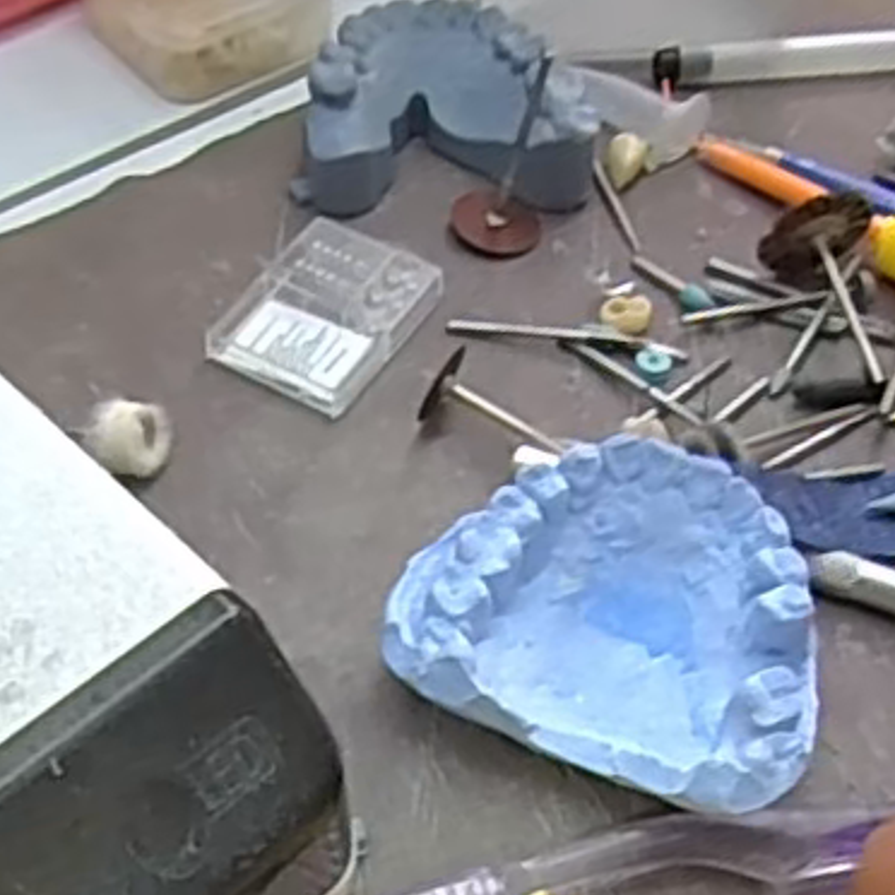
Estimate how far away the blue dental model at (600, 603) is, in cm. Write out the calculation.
Edge pixels: (379, 635), (817, 635)
Physical size ≈ 7.5 cm
Size in the image = 817 − 379 = 438 px
Focal length ≈ 1360 px
Depth = focal length × physical size ÷ size in the image = 1360 × 7.5 ÷ 438 = 23.3 cm
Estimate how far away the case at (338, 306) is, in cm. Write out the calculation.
Edge pixels: (384, 241), (261, 385)
Physical size ≈ 4.1 cm
Size in the image = √((384 − 261)² + (385 − 241)²) = 189 px
Depth = focal length × physical size ÷ size in the image = 1360 × 4.1 ÷ 189 = 29.5 cm
